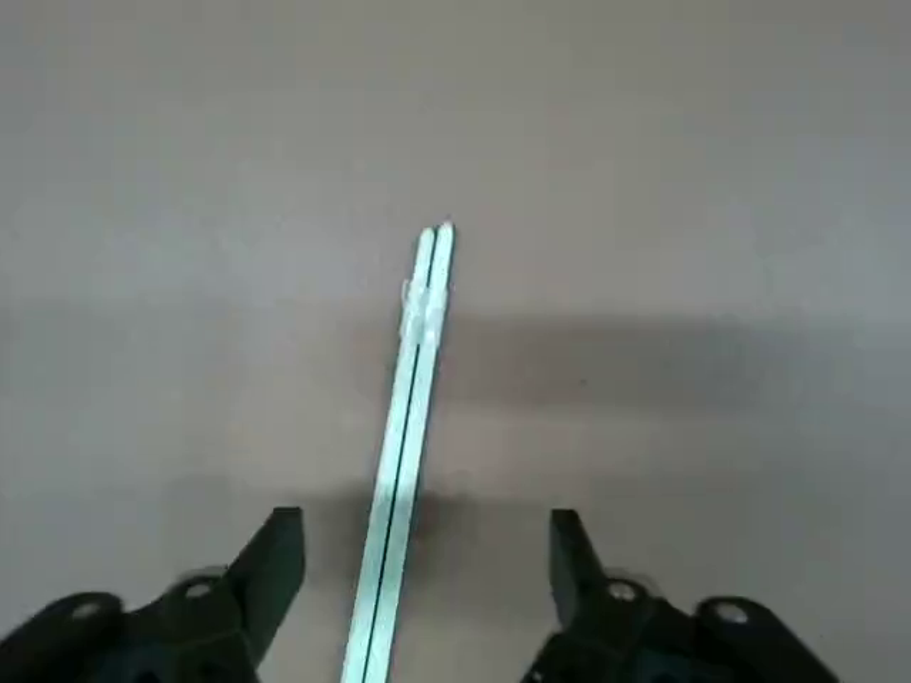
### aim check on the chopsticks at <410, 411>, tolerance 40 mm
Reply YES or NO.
YES.

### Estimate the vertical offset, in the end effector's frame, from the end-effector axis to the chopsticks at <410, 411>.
25 mm up.

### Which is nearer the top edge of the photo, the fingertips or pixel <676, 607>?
The fingertips.

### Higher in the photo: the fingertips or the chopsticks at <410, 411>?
The chopsticks at <410, 411>.

